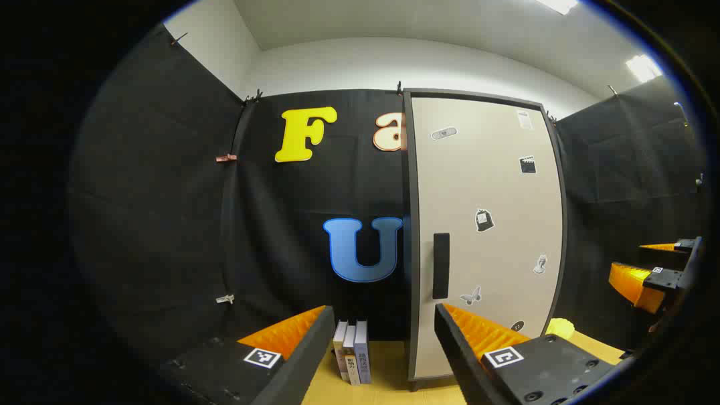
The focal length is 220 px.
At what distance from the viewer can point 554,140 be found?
13.36 inches

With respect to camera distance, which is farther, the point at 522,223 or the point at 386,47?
the point at 386,47

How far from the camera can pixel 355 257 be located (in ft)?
2.786

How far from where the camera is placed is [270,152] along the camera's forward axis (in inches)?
36.46

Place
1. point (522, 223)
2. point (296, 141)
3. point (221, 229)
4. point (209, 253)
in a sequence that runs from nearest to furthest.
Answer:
point (522, 223)
point (209, 253)
point (221, 229)
point (296, 141)

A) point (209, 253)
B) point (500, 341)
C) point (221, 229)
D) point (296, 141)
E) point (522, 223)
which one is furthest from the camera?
point (296, 141)

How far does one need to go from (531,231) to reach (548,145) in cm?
24.6

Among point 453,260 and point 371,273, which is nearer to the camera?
point 453,260

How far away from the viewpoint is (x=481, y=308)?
0.351 metres

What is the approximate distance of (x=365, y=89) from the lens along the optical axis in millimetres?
986

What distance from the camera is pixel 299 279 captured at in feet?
2.781

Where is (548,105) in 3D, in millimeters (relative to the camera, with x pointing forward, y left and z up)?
(900, -1283, 797)

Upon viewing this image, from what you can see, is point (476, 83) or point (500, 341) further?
point (476, 83)

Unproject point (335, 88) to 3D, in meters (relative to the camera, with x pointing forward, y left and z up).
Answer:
(1.006, 0.149, 0.696)

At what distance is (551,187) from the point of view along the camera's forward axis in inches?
13.40

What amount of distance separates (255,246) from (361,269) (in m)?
0.485

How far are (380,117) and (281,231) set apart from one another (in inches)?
29.53

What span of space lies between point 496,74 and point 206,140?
170.8 centimetres

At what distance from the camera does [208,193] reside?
75.0 centimetres

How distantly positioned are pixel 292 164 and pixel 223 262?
600 millimetres

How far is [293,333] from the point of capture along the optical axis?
0.102 m

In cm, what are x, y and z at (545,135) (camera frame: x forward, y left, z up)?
(34.9, -44.4, 19.2)

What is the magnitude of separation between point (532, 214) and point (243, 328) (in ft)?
4.090
